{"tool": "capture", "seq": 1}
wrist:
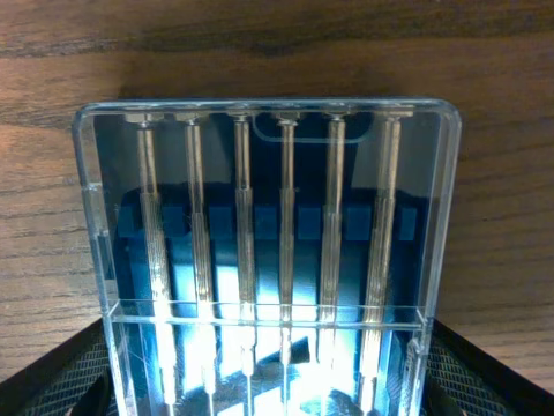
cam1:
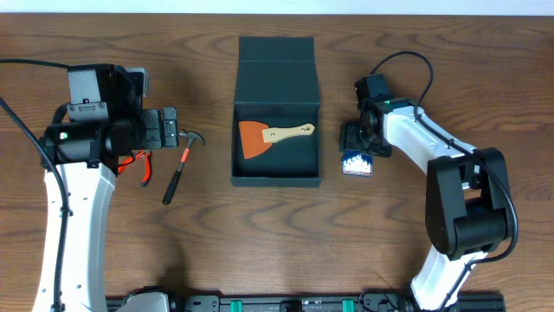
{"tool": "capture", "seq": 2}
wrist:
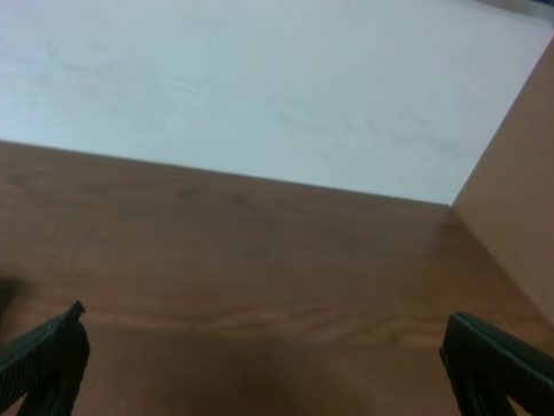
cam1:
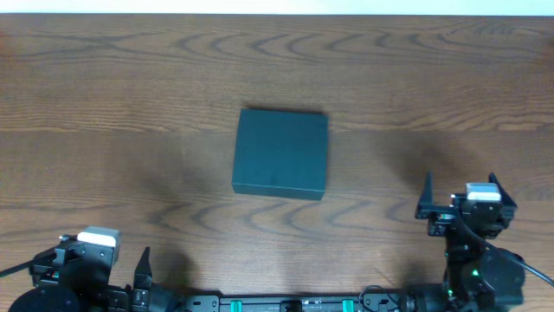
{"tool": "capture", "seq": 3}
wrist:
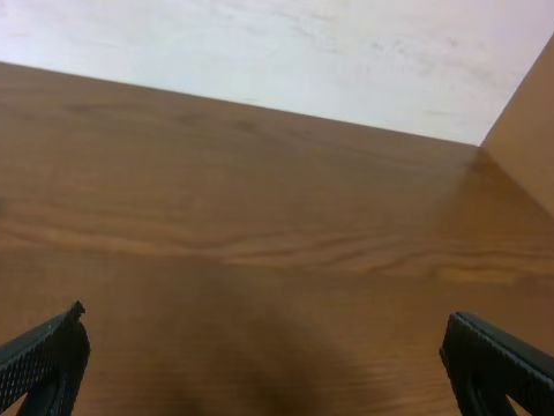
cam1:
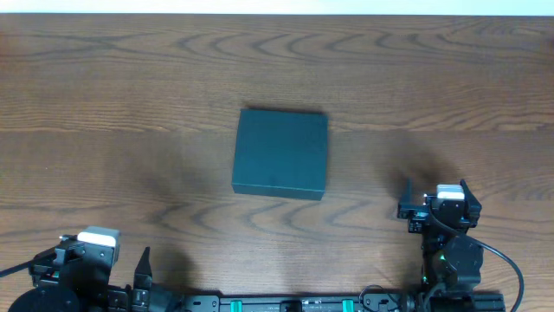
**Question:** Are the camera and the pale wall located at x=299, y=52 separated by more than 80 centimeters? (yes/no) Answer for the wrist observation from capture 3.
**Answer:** no

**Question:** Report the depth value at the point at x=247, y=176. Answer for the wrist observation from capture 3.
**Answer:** 44.5 centimeters

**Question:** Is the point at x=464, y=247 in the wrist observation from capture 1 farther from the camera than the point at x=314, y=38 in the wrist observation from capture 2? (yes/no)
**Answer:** no

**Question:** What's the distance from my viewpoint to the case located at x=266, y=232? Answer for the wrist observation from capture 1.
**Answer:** 7.8 centimeters

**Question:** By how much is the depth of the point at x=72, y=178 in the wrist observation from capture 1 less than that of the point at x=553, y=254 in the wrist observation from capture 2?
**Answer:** 49.4 centimeters

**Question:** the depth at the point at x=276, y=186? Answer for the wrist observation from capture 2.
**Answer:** 69.2 centimeters

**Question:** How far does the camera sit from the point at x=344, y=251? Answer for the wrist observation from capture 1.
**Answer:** 7.8 centimeters

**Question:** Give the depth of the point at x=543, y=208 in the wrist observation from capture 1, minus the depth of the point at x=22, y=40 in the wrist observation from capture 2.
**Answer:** -43.5 centimeters

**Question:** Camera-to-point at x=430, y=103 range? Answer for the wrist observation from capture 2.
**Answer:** 67.2 centimeters

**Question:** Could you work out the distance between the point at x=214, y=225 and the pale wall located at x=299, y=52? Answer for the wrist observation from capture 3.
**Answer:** 34.3 centimeters

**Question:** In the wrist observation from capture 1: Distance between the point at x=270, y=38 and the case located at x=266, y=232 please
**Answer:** 4.0 centimeters

